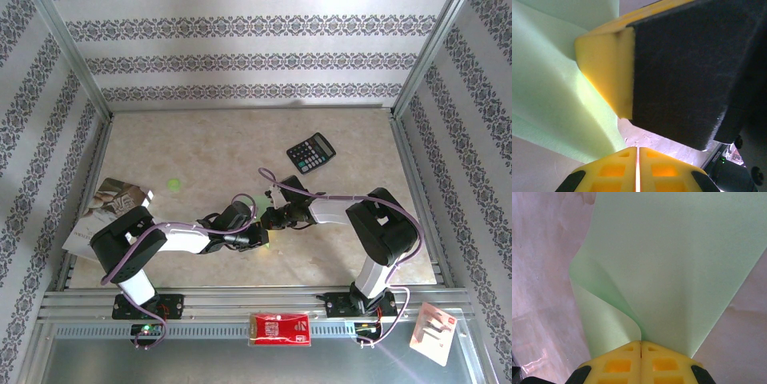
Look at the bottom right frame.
<question>How far is it from the fingertips to the paper near (x=679, y=264)? I need it in cm.</question>
<answer>5.4</answer>
